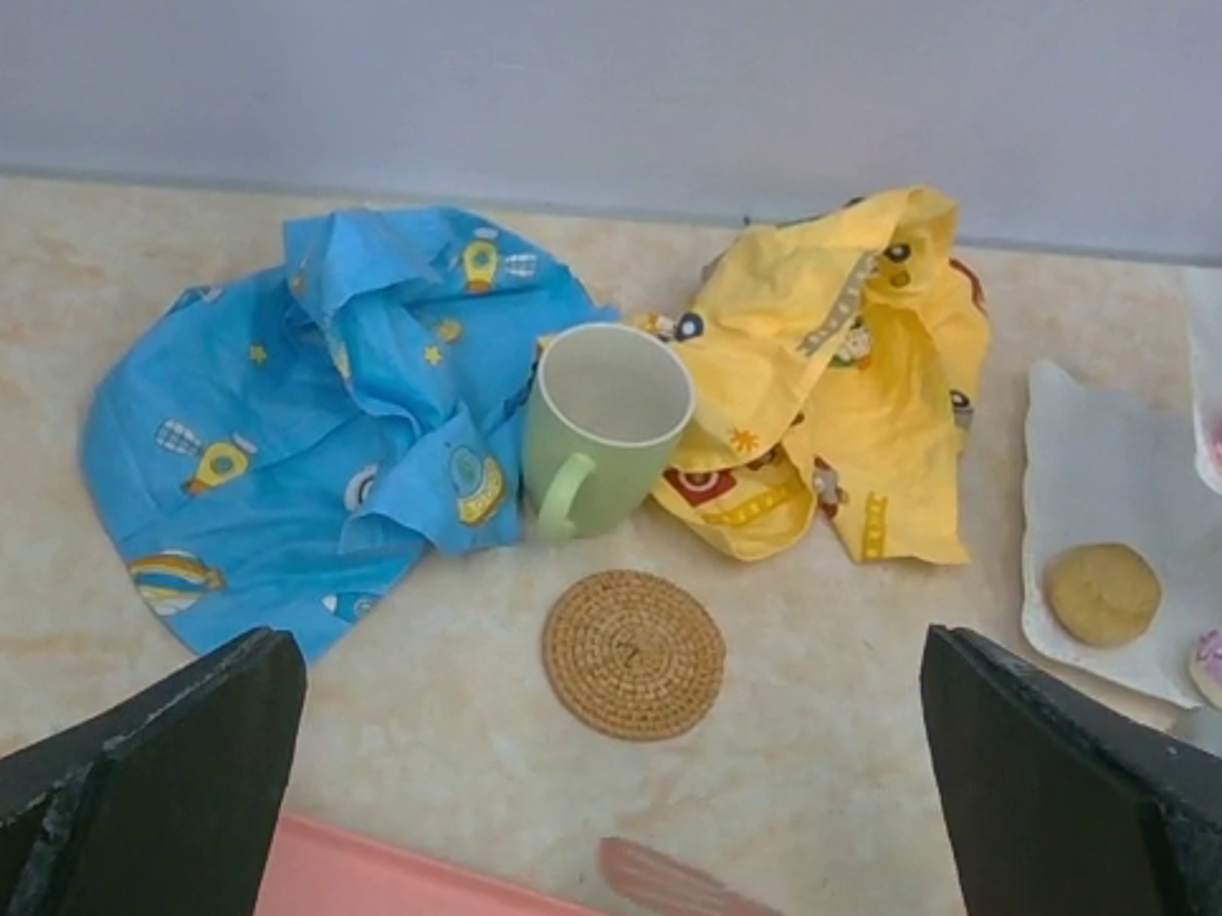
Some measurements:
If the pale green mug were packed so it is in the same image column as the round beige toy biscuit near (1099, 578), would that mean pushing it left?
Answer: no
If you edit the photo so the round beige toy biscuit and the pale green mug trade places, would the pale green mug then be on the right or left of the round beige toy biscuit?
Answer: right
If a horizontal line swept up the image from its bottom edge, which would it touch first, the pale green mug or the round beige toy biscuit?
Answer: the round beige toy biscuit
